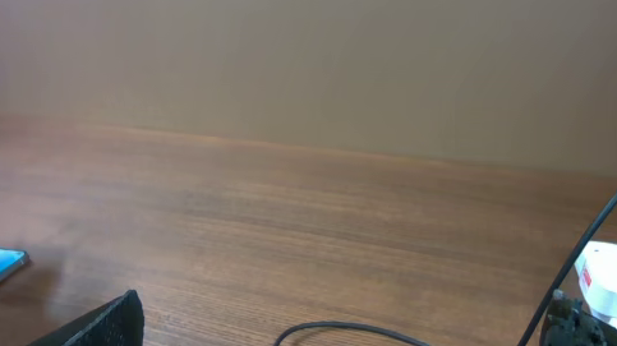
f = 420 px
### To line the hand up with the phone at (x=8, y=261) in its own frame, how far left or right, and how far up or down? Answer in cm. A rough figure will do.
The sideways and vertical offset from the gripper's axis to the phone at (x=8, y=261) is 32 cm to the left and 17 cm down.

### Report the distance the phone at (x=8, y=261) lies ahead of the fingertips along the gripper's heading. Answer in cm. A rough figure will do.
Close to 24 cm.

